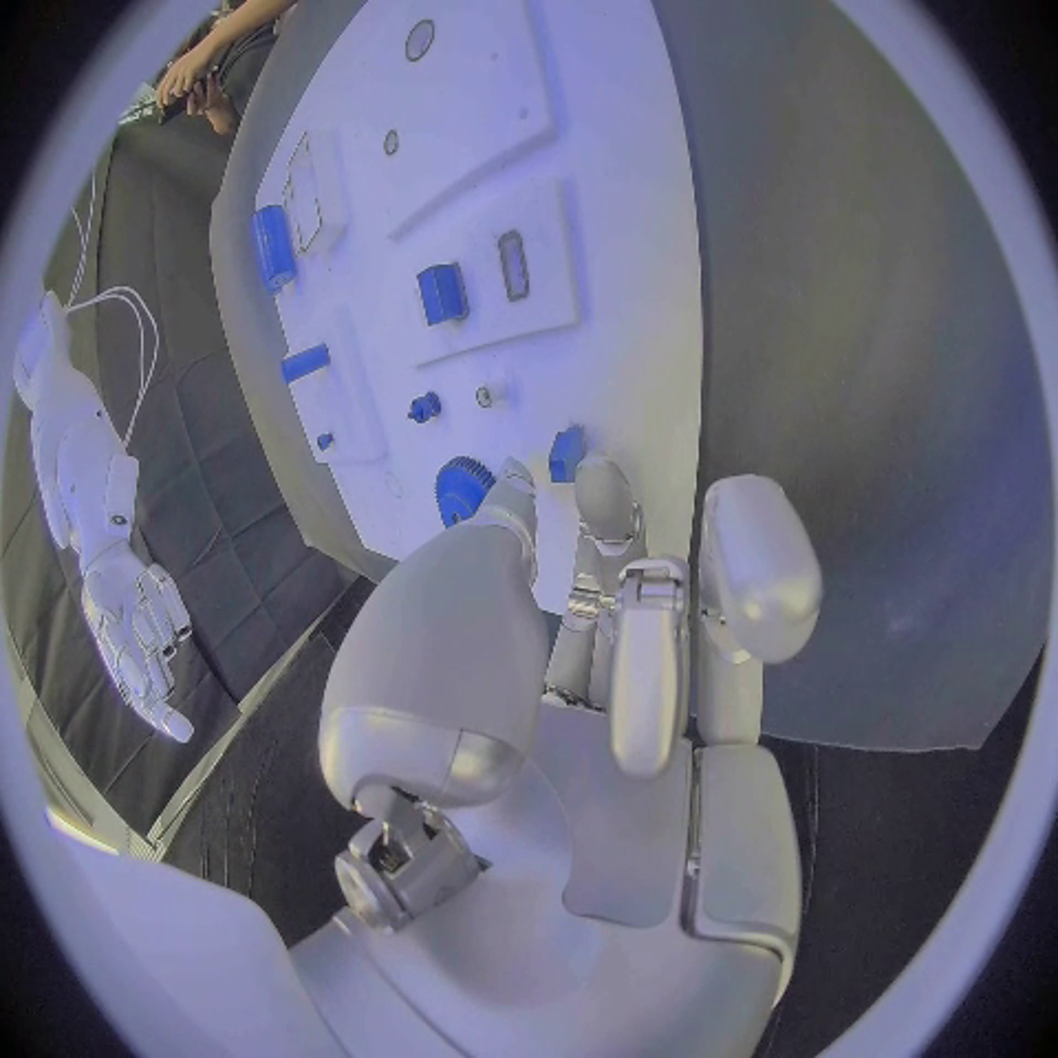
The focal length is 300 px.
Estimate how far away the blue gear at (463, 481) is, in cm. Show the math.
Physical size ~ 4.2 cm
Edges: (441, 516), (477, 461)
Apparent size = sqrt((477 - 441)**2 + (516 - 461)**2) = 66 px
Distance from the camera = focal length * physical size / apparent size = 300 * 4.2 / 66 = 19.1 cm
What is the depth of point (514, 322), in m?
0.124
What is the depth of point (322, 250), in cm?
15.2
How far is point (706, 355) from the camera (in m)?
0.105
